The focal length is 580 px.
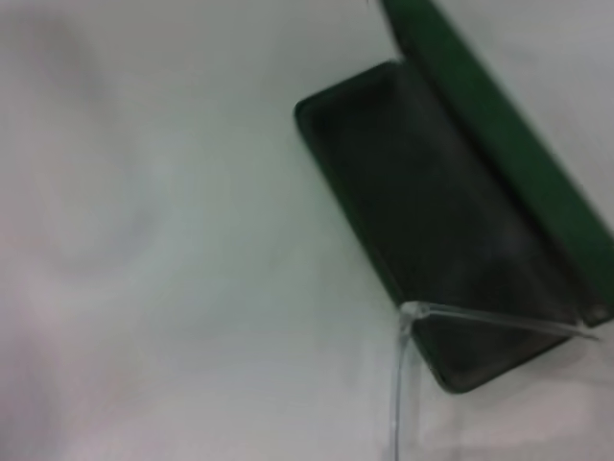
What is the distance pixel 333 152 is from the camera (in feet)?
1.017

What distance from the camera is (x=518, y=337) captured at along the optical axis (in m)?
0.273

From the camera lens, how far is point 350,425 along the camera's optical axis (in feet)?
0.873

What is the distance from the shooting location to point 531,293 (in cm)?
27.9

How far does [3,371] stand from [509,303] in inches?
9.59

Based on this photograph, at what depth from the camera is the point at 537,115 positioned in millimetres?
326

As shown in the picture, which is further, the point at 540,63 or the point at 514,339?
the point at 540,63

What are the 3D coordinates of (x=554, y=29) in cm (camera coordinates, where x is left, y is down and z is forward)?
(-14.2, -12.0, 34.7)

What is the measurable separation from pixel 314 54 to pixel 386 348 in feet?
0.581

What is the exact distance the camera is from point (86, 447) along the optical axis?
0.266 m

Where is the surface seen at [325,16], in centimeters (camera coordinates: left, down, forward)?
(-0.8, -13.1, 35.5)

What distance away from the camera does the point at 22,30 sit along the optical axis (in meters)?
0.361

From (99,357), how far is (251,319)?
0.244 feet

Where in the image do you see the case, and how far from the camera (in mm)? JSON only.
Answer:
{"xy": [432, 210], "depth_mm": 296}

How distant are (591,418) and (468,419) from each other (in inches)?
2.19

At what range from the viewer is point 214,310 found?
0.287m
